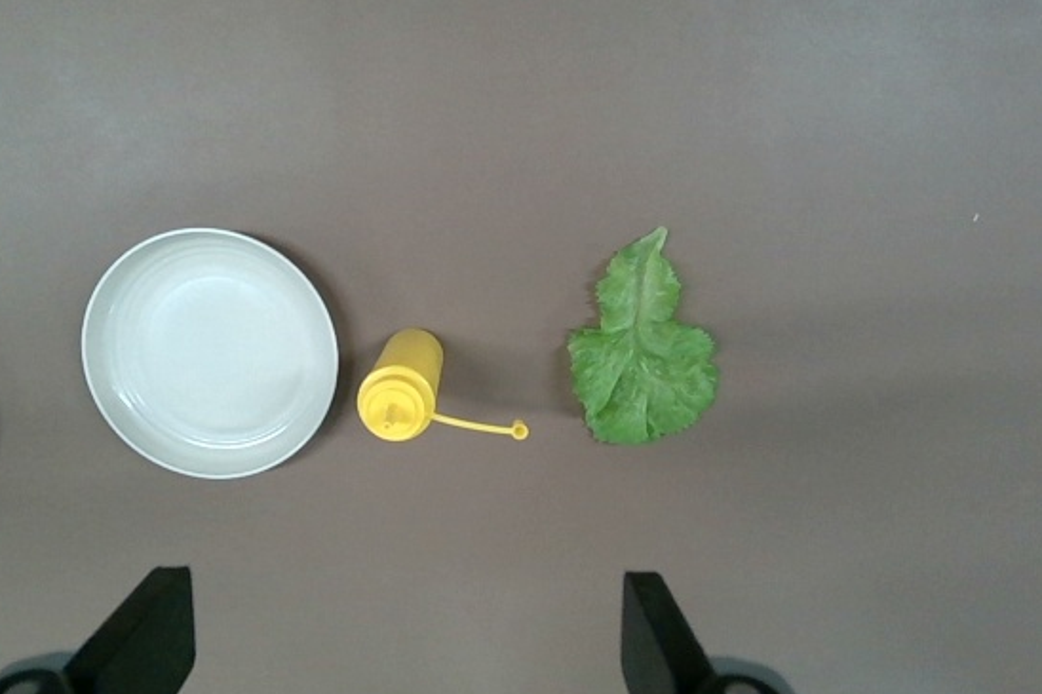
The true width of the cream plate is 0.197 m.
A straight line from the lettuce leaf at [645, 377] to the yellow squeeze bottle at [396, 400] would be 0.227 m long.
